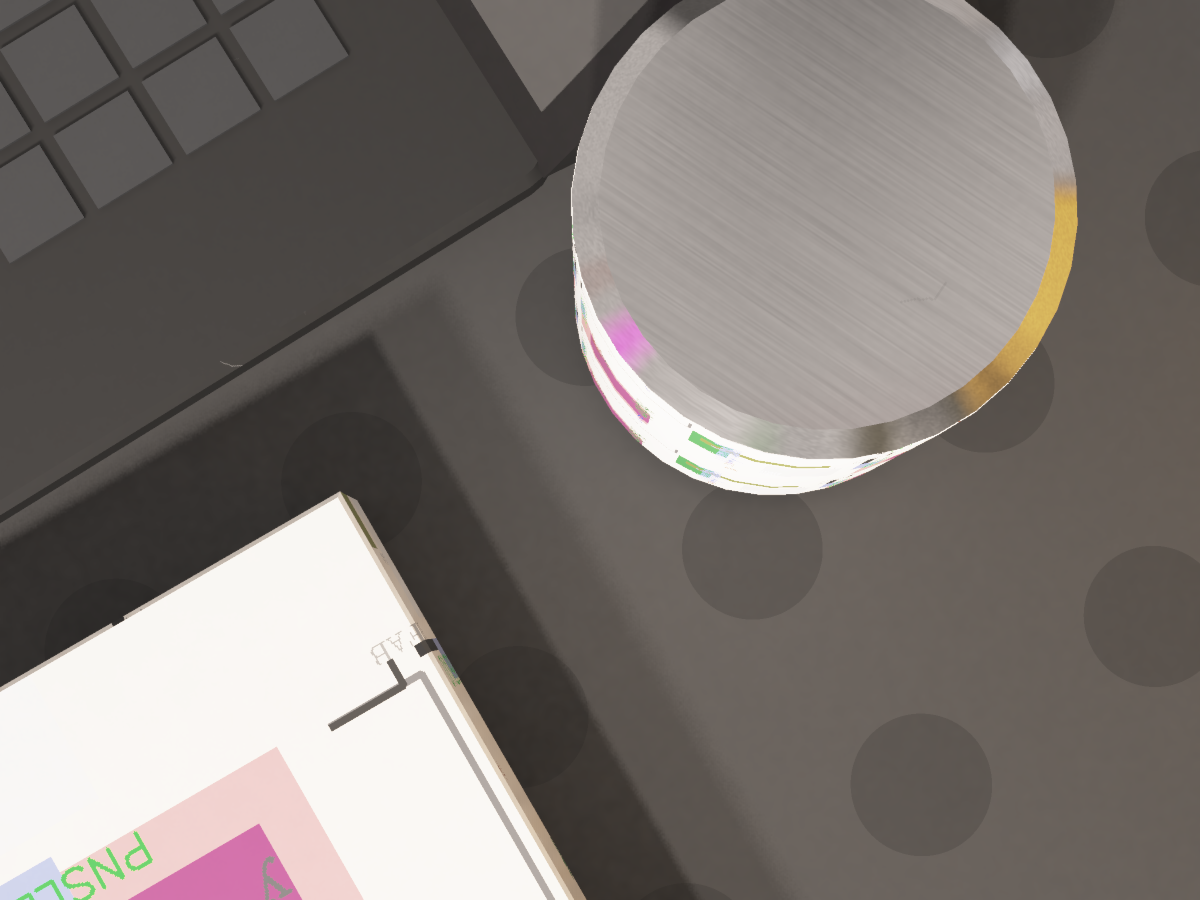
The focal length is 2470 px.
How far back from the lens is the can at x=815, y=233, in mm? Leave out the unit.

356

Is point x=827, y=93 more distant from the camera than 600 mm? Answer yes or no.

no

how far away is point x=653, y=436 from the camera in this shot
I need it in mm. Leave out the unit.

425

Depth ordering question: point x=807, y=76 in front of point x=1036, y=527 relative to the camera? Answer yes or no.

yes

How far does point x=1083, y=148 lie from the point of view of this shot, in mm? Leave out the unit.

469

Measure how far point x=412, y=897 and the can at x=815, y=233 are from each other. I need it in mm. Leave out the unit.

143

